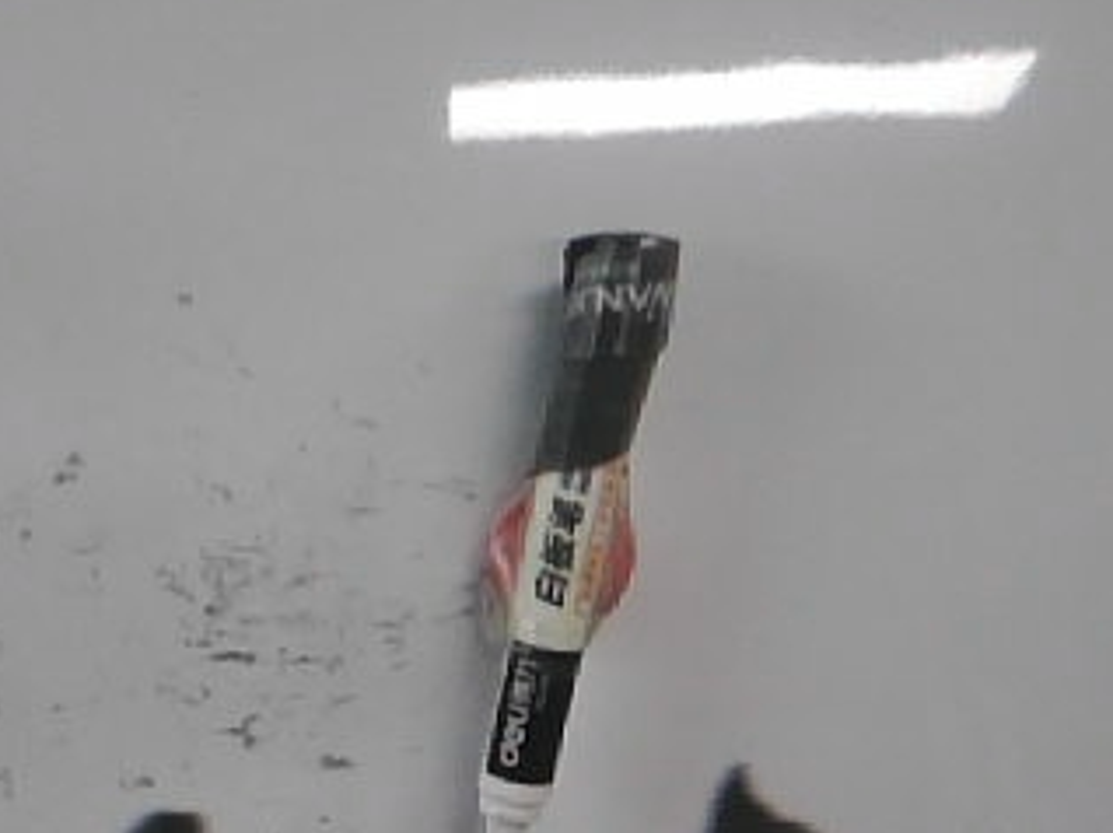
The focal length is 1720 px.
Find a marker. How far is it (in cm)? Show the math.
Location: (561, 547)
Edges: (494, 563), (626, 583)
Apparent span = √((626 − 494)² + (583 − 563)²) = 134 px
Actual span ≈ 2.7 cm
Distance from the camera = focal length × actual span / apparent span = 1720 × 2.7 / 134 = 34.7 cm
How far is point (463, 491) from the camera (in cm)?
34.6
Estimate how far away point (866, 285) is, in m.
0.342
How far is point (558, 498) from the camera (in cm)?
32.3
